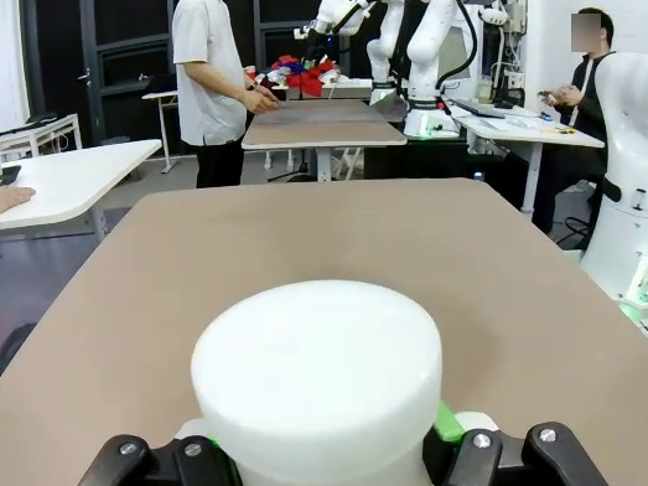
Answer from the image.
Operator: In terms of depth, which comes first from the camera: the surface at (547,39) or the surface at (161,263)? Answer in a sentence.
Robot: Measured from the camera, the closer of the surface at (547,39) and the surface at (161,263) is the surface at (161,263).
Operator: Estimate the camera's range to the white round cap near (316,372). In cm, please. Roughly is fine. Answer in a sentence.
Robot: The depth at the white round cap near (316,372) is 10 cm.
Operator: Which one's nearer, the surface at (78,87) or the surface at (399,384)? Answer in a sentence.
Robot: In the comparison between the surface at (78,87) and the surface at (399,384), the closer to the camera is the surface at (399,384).
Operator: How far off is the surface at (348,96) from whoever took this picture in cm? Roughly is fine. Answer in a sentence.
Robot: The photo places the surface at (348,96) at a depth of 327 cm.
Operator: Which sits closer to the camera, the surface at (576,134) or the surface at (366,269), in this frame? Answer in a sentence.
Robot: From the camera's viewpoint, the closer of the surface at (576,134) and the surface at (366,269) is the surface at (366,269).
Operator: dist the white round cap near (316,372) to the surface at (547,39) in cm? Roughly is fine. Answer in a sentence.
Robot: Measured point to point, the white round cap near (316,372) and the surface at (547,39) are 442 cm apart.
